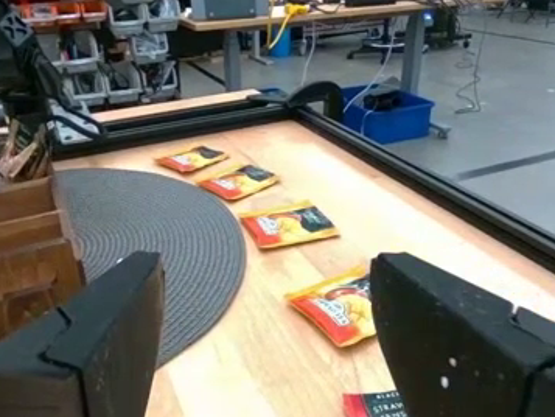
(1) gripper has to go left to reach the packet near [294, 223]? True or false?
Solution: False.
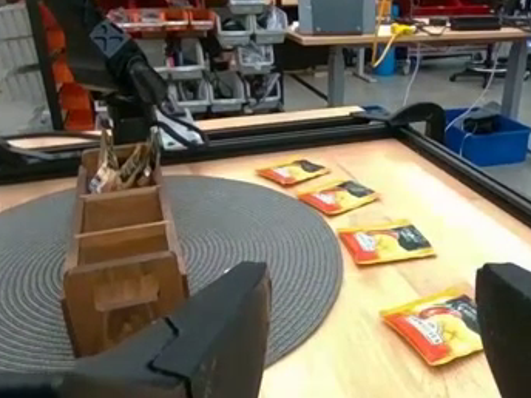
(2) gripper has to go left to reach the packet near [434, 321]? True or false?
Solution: False.
